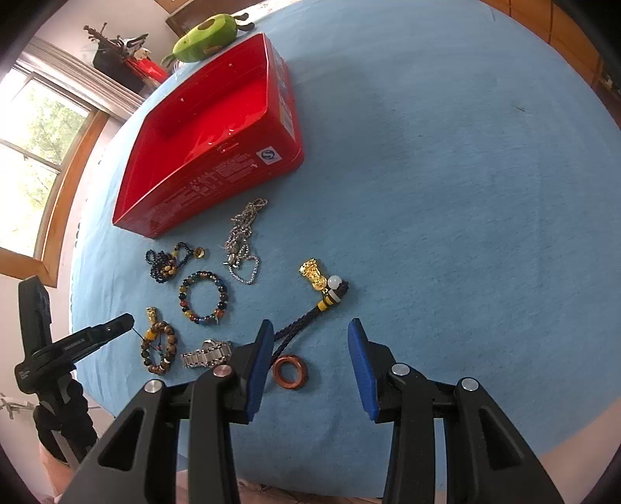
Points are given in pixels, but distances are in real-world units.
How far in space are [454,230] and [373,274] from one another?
69 millimetres

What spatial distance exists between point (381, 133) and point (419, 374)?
0.632 feet

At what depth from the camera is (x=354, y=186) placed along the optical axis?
0.183 metres

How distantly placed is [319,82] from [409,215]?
0.200m

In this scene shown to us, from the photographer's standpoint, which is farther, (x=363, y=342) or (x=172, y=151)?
(x=172, y=151)

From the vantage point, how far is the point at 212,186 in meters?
0.206

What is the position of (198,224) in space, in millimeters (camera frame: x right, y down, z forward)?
(-126, -45, 244)

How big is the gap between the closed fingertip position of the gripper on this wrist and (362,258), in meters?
0.068

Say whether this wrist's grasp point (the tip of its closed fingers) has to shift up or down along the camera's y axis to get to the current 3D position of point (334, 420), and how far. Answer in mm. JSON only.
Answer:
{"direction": "down", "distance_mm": 82}

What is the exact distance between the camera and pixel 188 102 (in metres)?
0.284

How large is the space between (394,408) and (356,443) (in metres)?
0.123

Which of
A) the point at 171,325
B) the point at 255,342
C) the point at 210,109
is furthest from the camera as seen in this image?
the point at 210,109

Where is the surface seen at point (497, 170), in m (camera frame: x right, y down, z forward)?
(0.152, -0.076, 0.139)

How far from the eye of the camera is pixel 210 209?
24.1cm

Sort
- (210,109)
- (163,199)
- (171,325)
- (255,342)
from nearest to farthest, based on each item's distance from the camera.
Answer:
1. (255,342)
2. (163,199)
3. (171,325)
4. (210,109)

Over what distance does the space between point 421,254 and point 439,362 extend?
7.7 centimetres

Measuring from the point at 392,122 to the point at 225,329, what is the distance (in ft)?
0.803

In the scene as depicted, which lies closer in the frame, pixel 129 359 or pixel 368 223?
pixel 368 223

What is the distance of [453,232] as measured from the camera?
0.148 metres

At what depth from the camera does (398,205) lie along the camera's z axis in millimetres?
168

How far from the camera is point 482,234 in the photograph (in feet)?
0.458

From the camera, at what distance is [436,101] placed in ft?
0.550

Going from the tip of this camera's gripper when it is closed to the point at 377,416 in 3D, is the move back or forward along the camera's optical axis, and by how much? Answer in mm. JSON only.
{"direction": "back", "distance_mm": 67}

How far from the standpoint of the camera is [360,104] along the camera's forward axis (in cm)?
19.6

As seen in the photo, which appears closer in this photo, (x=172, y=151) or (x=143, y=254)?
(x=143, y=254)

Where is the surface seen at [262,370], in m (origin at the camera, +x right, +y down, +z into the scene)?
(-0.020, 0.043, 0.089)

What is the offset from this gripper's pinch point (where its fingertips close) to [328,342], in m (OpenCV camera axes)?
(0.011, 0.021, 0.039)
